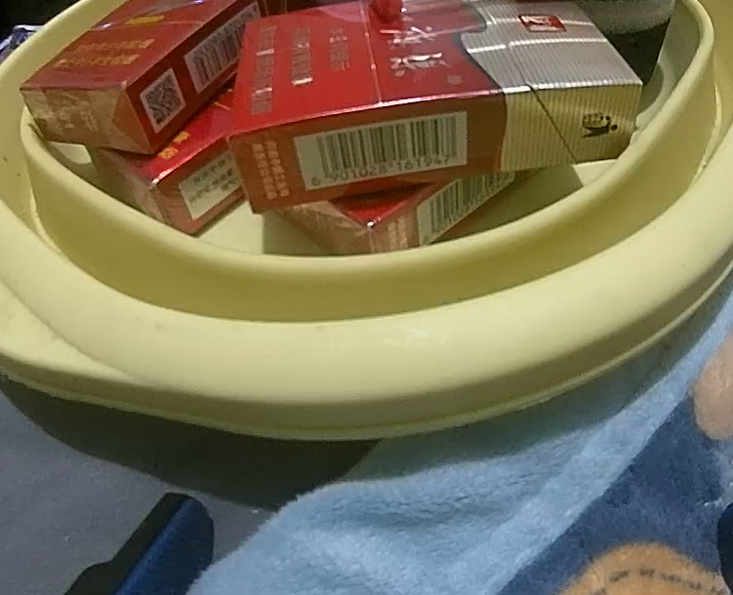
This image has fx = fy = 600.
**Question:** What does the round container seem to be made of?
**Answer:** Plastic

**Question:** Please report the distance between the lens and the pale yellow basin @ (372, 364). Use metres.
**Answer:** Seen from the camera, the pale yellow basin @ (372, 364) lies at a depth of 0.089m.

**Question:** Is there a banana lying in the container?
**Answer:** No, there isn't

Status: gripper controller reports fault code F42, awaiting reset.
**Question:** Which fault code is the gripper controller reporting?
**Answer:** F42

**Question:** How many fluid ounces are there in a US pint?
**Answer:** There are 16 US fluid ounces in a US pint.

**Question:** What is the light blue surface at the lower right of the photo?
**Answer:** A soft, fuzzy blanket

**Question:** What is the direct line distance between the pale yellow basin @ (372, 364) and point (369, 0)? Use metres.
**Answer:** A straight line from the pale yellow basin @ (372, 364) to point (369, 0) would be 0.091m long.

